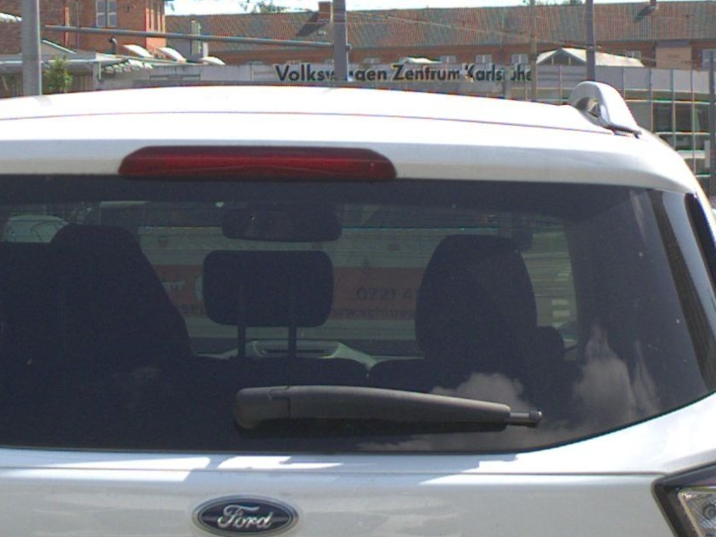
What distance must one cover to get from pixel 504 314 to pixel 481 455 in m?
0.17

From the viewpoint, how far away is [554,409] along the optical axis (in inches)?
145

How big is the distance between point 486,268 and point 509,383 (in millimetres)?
165

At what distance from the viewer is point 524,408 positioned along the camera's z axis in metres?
3.61

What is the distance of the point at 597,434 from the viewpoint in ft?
12.0

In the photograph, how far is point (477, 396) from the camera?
3656 mm

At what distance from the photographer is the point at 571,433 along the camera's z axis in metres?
3.63

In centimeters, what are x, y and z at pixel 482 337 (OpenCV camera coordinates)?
(16, 9, 369)

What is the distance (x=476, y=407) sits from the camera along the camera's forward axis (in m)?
3.62

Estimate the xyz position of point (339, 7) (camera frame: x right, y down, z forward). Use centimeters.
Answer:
(-44, -632, 7237)

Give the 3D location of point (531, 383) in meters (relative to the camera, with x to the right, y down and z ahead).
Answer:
(0.21, 0.14, 3.67)

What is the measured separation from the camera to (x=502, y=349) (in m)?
3.65

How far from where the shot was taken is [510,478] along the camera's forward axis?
3634 mm

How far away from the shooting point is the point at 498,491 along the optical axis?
3.61 m
